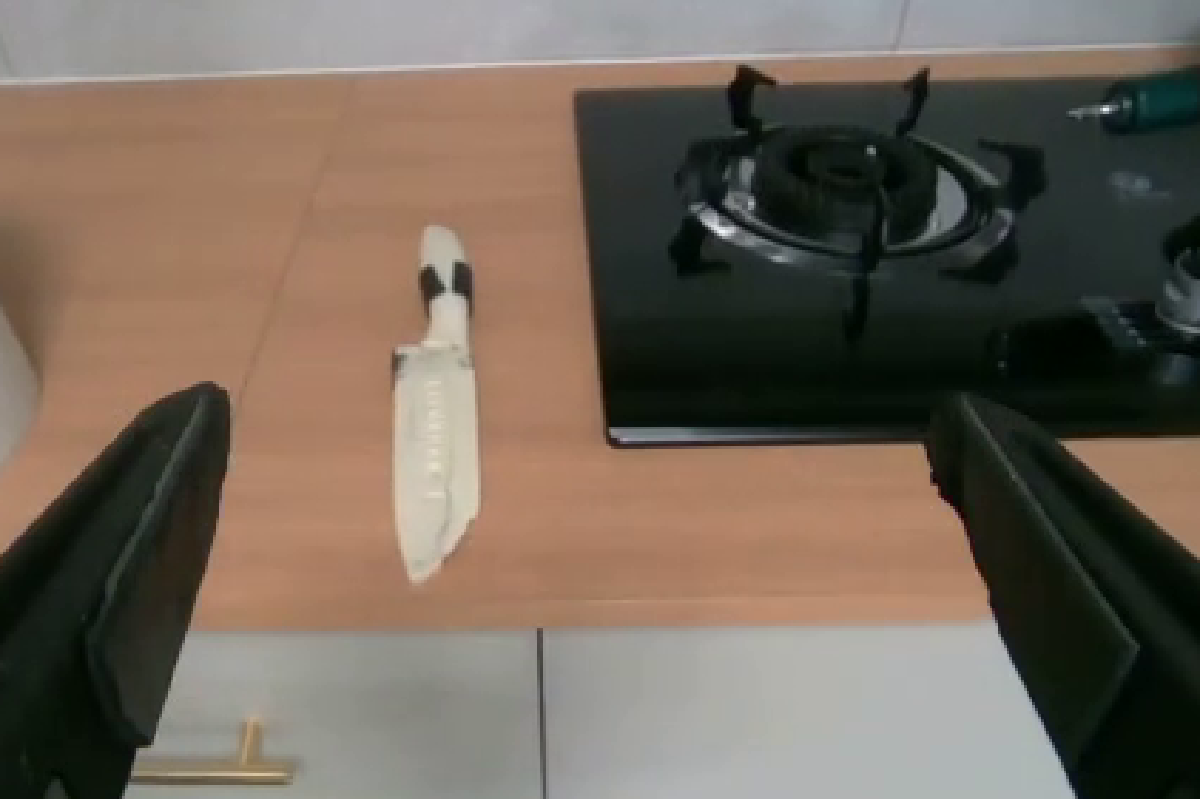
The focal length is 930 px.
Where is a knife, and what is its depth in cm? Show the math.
Pixel: (436, 439)
Endpoints: (393, 403), (476, 403)
Apparent span = 476 - 393 = 83 px
True span ~ 4.0 cm
Depth = focal length * true span / apparent span = 930 * 4.0 / 83 = 44.8 cm
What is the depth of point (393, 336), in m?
0.497
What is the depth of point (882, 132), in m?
0.648
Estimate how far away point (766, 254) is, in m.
0.542
